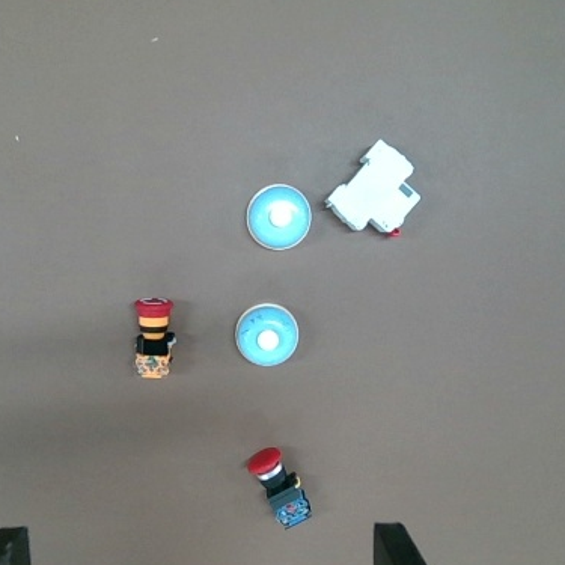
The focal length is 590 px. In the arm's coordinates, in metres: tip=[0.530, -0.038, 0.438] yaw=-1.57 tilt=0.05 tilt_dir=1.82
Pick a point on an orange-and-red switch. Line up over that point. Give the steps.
Orange-and-red switch: at (151, 336)
Spot straight below the gripper: (244, 330)
Offset right in the image ~ -0.092 m
Offset up in the image ~ -0.005 m
Image right, in the arm's axes = (cos(yaw), sin(yaw)) = (cos(-1.57), sin(-1.57)) = (0.001, -1.000)
Image up, in the arm's axes = (-sin(yaw), cos(yaw)) = (1.000, 0.001)
Move = offset right * image right + offset up * image up = -0.092 * (0.001, -1.000) + (-0.005) * (1.000, 0.001) = (-0.005, 0.092) m
Goal = tip + move = (0.530, -0.038) + (-0.005, 0.092) = (0.525, 0.054) m
Length of the move = sqrt((-0.005)**2 + 0.092**2) = 0.092 m
Lined up to begin with (within 0.02 m)? 0.092 >= 0.02, so no
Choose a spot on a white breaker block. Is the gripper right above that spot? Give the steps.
White breaker block: at (375, 190)
Spot straight below the gripper: (244, 330)
Offset right in the image ~ 0.126 m
Offset up in the image ~ 0.132 m
Image right, in the arm's axes = (cos(yaw), sin(yaw)) = (cos(-1.57), sin(-1.57)) = (0.001, -1.000)
Image up, in the arm's axes = (-sin(yaw), cos(yaw)) = (1.000, 0.001)
Move = offset right * image right + offset up * image up = 0.126 * (0.001, -1.000) + 0.132 * (1.000, 0.001) = (0.132, -0.126) m
Goal = tip + move = (0.530, -0.038) + (0.132, -0.126) = (0.662, -0.164) m
Length of the move = sqrt(0.132**2 + (-0.126)**2) = 0.182 m
Lined up (within 0.02 m)? 0.182 >= 0.02, so no
